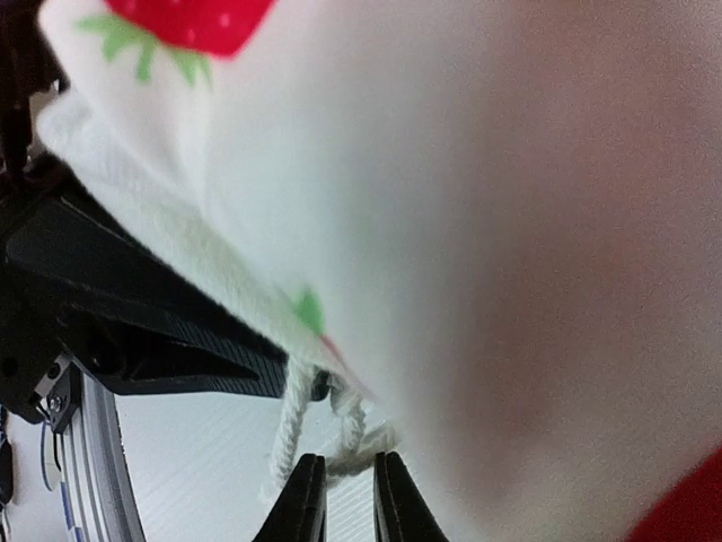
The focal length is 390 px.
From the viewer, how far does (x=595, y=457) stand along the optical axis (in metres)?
0.088

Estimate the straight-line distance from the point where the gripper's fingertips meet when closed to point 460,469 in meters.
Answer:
0.041

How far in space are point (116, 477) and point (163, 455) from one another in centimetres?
6.9

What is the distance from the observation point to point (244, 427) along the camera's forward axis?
0.168 metres

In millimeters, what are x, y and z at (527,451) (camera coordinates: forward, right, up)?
(100, 52, -54)

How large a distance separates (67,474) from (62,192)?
31.3 cm

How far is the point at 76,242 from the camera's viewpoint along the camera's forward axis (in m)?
0.073

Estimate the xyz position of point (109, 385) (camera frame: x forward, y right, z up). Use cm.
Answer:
(10.2, -7.6, -3.6)

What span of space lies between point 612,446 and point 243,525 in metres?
0.155

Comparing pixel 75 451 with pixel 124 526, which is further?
pixel 75 451

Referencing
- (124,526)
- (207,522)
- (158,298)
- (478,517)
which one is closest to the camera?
(158,298)

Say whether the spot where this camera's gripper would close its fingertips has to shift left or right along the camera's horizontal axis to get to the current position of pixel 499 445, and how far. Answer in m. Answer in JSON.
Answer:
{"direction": "right", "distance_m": 0.045}

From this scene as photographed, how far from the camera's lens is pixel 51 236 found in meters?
0.071

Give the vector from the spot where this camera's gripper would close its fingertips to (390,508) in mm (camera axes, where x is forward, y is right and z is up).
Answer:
(-26, 8, 5)

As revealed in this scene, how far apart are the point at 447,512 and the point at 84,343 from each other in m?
0.124

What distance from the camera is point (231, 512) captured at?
154mm

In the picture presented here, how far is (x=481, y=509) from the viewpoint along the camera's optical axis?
0.104 meters

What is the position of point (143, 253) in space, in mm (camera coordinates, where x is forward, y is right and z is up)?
(78, -46, 4)

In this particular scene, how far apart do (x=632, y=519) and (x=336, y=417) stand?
0.109m

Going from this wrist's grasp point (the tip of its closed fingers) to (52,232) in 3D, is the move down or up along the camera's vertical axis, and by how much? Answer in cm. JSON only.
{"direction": "up", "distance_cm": 6.1}

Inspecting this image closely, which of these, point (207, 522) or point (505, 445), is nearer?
point (505, 445)

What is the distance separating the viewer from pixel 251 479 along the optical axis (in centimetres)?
15.6

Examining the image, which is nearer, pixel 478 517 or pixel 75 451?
pixel 478 517

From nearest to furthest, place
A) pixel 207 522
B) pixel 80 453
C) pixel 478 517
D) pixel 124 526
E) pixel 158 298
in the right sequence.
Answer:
pixel 158 298 → pixel 478 517 → pixel 207 522 → pixel 124 526 → pixel 80 453

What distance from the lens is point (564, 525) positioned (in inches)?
3.45

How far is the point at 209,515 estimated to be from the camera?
0.161 meters

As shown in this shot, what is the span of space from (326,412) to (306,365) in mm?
74
